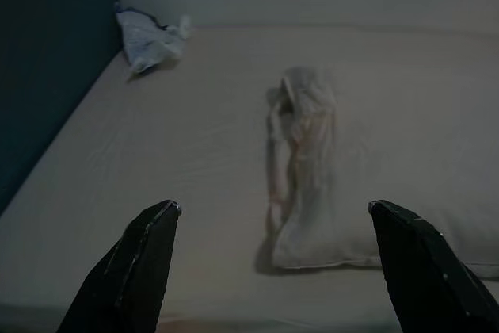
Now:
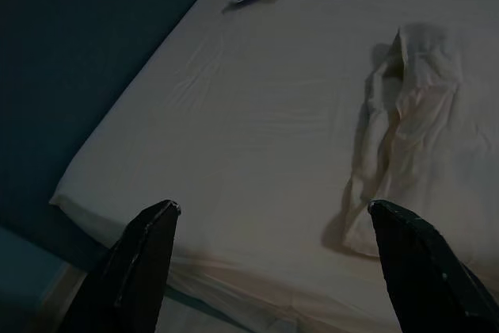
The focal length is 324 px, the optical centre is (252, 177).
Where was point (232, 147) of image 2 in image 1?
[154, 202]
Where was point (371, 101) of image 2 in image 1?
[273, 135]
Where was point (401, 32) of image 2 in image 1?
[284, 75]
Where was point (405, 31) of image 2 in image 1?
[286, 74]
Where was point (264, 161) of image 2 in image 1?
[188, 208]
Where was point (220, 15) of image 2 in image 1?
[124, 86]
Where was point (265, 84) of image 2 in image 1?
[177, 139]
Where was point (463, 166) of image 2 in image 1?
[352, 169]
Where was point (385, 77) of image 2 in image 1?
[280, 113]
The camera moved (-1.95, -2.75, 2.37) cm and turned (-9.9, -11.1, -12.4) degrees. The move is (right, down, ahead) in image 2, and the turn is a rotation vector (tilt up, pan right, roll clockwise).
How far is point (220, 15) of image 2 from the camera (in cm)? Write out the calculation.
In image 1: (124, 86)
Lens distortion: small
Corrected for the turn = (124, 86) rotated by (9.9, 11.1, 12.4) degrees = (214, 9)
Disparity in x = 214 − 220 = -6 px, too small to triangulate
Estimated depth ≈ 74.5 cm
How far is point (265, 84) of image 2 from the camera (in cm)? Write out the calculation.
In image 1: (177, 139)
Lens distortion: small
Corrected for the turn = (177, 139) rotated by (9.9, 11.1, 12.4) degrees = (255, 73)
Disparity in y = 73 − 84 = -11 px
Pixels from centre = 73 − 177 = -104 px
Depth = (focal length × move down − pixels from centre × move ahead) ÷ disparity = (324 × (-2.75) − (-104) × 2.37) ÷ (-11) = (-891 − (-246.48)) ÷ (-11) = -644.52 ÷ (-11) = 58.6 cm
